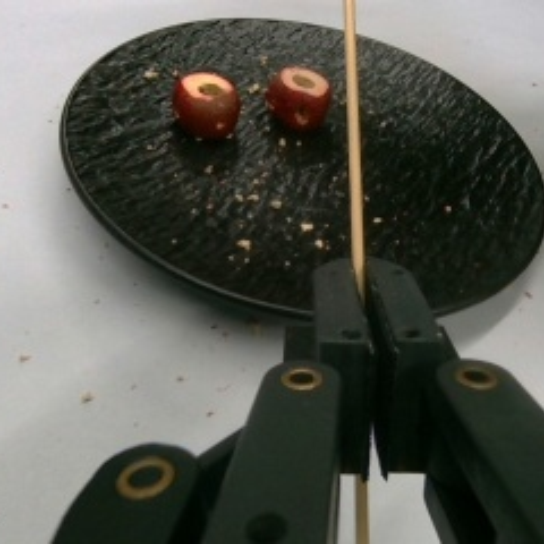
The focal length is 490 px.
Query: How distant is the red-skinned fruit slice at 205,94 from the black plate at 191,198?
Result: around 5.7 cm
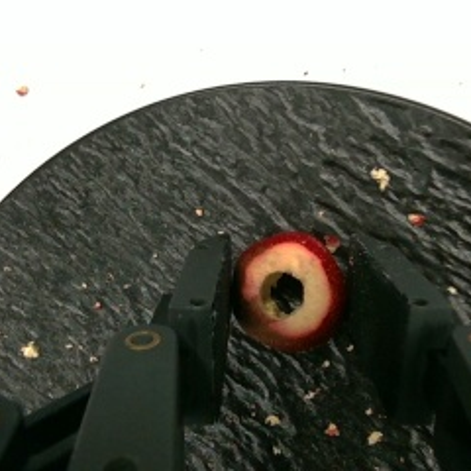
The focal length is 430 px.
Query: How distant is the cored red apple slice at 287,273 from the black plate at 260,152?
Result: around 4.6 cm
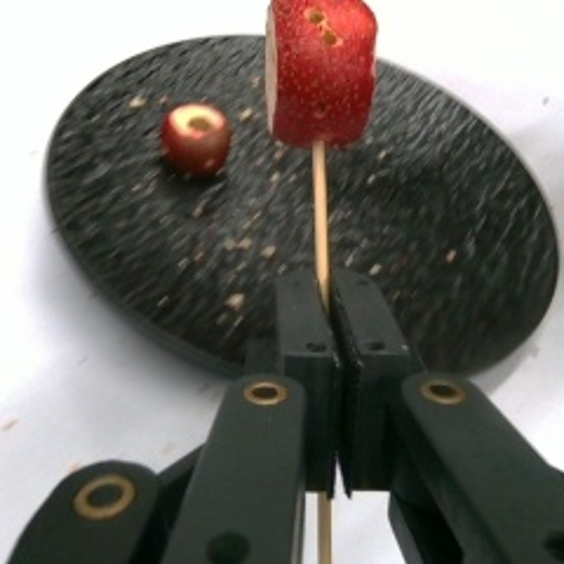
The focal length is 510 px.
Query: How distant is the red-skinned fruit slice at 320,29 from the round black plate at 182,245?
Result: around 11.8 cm
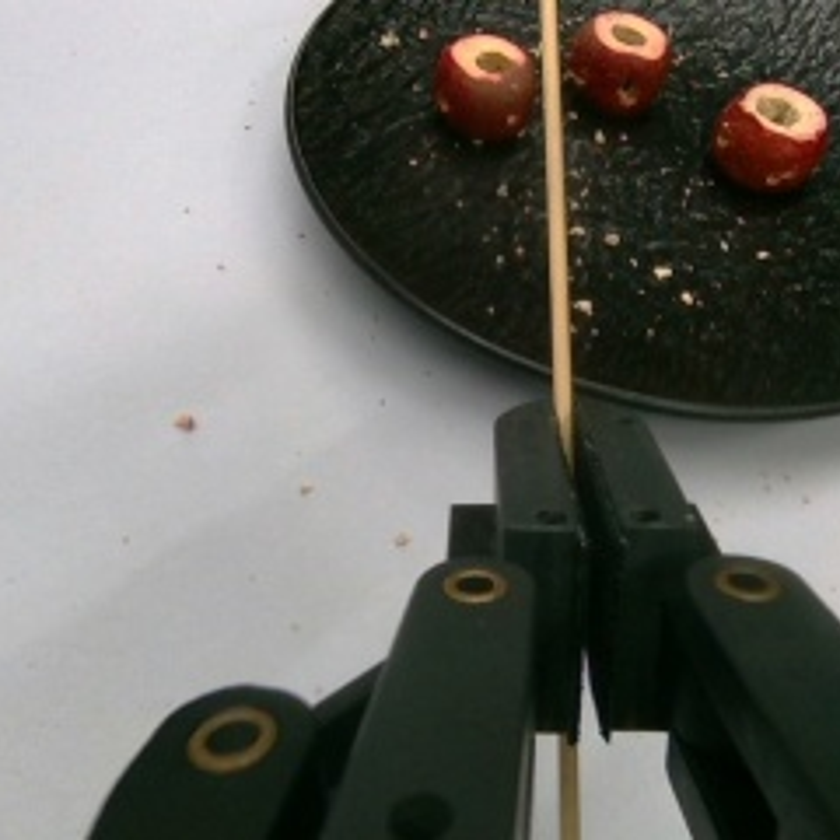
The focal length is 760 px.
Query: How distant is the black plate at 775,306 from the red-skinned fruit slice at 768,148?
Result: around 4.8 cm
